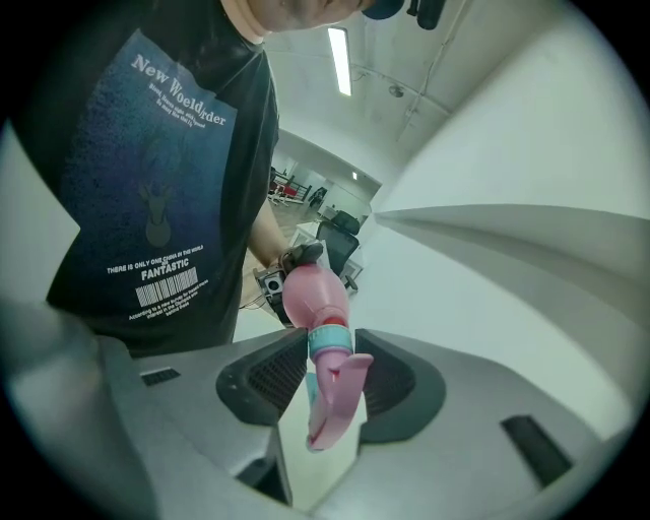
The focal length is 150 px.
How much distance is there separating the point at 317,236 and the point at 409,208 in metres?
0.895

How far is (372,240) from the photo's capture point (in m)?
2.233

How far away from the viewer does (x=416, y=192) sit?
92.7cm

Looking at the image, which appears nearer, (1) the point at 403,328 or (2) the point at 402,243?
(1) the point at 403,328

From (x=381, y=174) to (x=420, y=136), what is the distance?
1.024m

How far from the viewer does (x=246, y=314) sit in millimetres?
471

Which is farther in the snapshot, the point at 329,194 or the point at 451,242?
the point at 329,194

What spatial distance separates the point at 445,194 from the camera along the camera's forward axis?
52.3 cm

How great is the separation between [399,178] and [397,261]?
6.969 feet

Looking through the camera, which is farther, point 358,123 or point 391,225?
point 358,123

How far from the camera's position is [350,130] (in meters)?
2.614

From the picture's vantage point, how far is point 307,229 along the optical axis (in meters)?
1.880

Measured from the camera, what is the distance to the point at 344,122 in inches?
101.35

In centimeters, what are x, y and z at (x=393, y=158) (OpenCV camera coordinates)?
(129.3, -196.9, 264.5)

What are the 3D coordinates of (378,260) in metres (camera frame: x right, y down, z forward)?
(0.470, 0.037, 1.425)

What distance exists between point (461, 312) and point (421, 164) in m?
1.521

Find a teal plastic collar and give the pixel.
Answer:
(327, 339)

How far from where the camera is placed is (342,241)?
1589 mm
